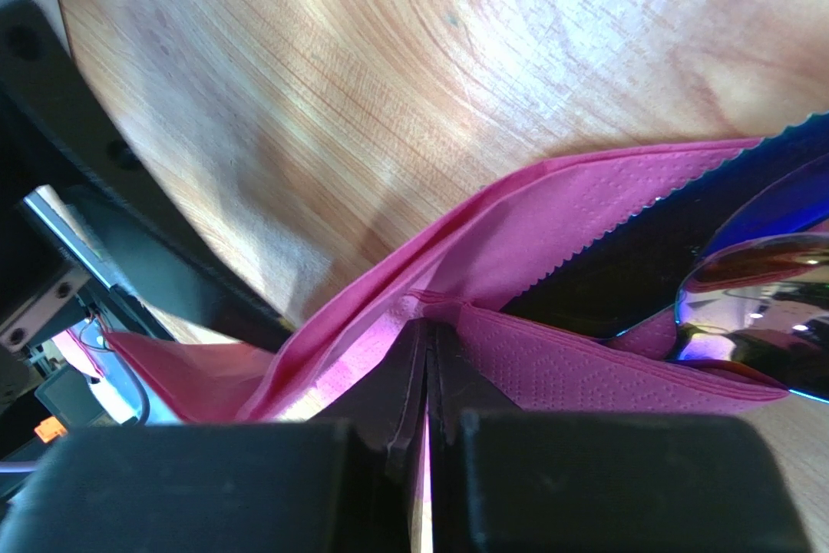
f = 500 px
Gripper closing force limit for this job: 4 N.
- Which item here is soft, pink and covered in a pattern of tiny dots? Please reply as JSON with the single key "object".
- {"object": "pink napkin or fabric pouch"}
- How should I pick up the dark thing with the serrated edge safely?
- Keep fingers and anything delicate away from the toothed edge, and hold it by the handle if you can reach it.
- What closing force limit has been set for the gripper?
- The gripper's closing force limit is 4 N.
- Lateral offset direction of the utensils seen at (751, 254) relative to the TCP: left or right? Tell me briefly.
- I'm going with right.
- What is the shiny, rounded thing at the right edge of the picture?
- It looks like the reflective bowl of a metal spoon.
